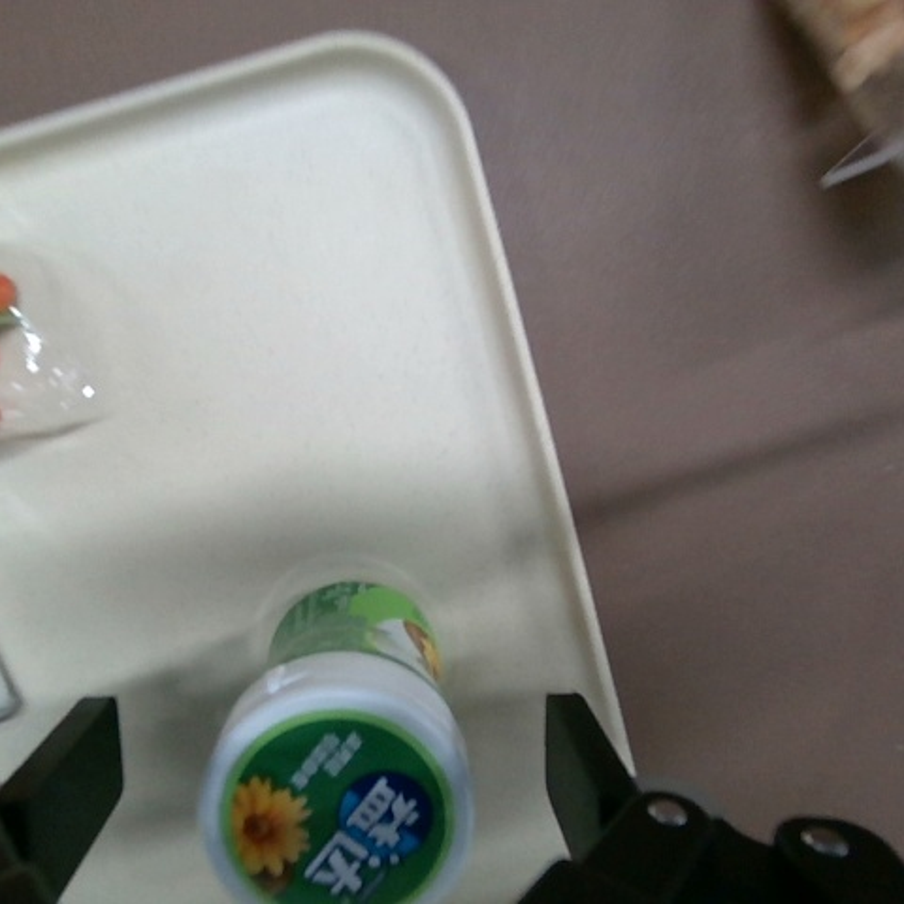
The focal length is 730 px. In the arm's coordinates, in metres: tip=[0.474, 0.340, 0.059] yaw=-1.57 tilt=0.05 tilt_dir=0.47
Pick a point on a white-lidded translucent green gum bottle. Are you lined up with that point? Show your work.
White-lidded translucent green gum bottle: at (336, 799)
Spot straight below the gripper: (339, 702)
Offset right in the picture ≈ 0.000 m
Offset up in the picture ≈ -0.011 m
Picture right, in the arm's axes = (cos(yaw), sin(yaw)) = (cos(-1.57), sin(-1.57)) = (0.001, -1.000)
Picture up, in the arm's axes = (-sin(yaw), cos(yaw)) = (1.000, 0.001)
Move = offset right × picture right + offset up × picture up = 0.000 × (0.001, -1.000) + (-0.011) × (1.000, 0.001) = (-0.011, 0.000) m
New position = tip + move = (0.474, 0.340) + (-0.011, 0.000) = (0.463, 0.340) m
Distance to move = √((-0.011)² + 0.000²) = 0.011 m
Lined up (within 0.02 m)? 0.011 < 0.02, so yes
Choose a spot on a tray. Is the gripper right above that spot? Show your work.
Tray: at (311, 362)
Spot straight below the gripper: (339, 702)
Offset right in the picture ≈ -0.012 m
Offset up in the picture ≈ 0.075 m
Picture right, in the arm's axes = (cos(yaw), sin(yaw)) = (cos(-1.57), sin(-1.57)) = (0.001, -1.000)
Picture up, in the arm's axes = (-sin(yaw), cos(yaw)) = (1.000, 0.001)
Move = offset right × picture right + offset up × picture up = -0.012 × (0.001, -1.000) + 0.075 × (1.000, 0.001) = (0.075, 0.012) m
New position = tip + move = (0.474, 0.340) + (0.075, 0.012) = (0.549, 0.352) m
Distance to move = √(0.075² + 0.012²) = 0.076 m
Lined up (within 0.02 m)? 0.076 ≥ 0.02, so no
